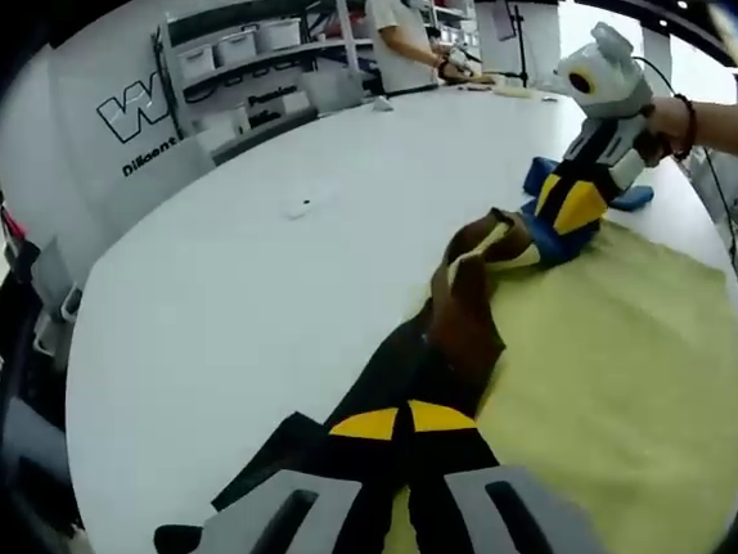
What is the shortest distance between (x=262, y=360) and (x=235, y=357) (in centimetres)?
2.6

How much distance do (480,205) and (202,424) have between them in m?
0.316

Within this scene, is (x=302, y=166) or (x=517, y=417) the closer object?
(x=517, y=417)

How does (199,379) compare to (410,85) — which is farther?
(410,85)

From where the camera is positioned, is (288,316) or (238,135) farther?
(238,135)

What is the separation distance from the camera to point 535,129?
18.62 inches

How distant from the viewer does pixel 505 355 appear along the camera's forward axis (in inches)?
5.39

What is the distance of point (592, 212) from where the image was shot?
0.150m

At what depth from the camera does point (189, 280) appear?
0.272 metres

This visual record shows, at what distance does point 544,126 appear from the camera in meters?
0.491

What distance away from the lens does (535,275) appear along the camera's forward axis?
0.173 m

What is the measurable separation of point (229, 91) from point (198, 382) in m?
2.636

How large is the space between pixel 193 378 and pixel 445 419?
0.621 ft

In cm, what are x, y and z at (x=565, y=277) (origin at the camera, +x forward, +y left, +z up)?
(16.6, -14.7, 0.1)

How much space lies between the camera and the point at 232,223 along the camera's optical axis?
353 mm

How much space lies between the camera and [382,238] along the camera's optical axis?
0.248 metres

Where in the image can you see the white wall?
(99,142)

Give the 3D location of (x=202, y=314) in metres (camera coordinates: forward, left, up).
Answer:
(0.224, 0.160, -0.034)
